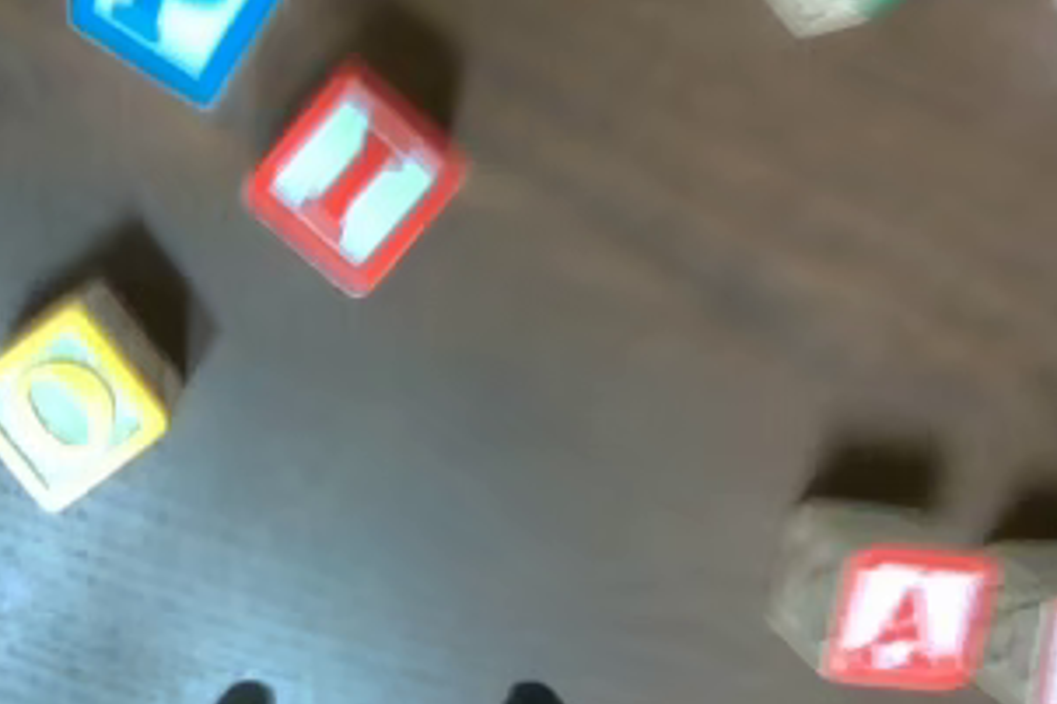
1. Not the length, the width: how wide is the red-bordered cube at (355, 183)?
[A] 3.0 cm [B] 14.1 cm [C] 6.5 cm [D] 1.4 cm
[A]
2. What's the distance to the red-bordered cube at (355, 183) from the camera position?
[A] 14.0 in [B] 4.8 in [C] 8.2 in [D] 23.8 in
[C]
